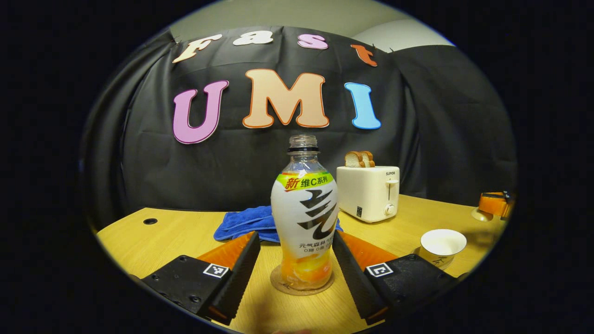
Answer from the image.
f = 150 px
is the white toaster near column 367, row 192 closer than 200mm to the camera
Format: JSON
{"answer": false}
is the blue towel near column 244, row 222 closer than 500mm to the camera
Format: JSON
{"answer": true}
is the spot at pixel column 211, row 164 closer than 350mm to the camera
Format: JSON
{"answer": false}
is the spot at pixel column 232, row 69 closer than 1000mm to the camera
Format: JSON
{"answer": true}
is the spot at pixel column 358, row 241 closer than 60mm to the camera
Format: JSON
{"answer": false}
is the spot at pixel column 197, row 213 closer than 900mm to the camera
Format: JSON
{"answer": true}
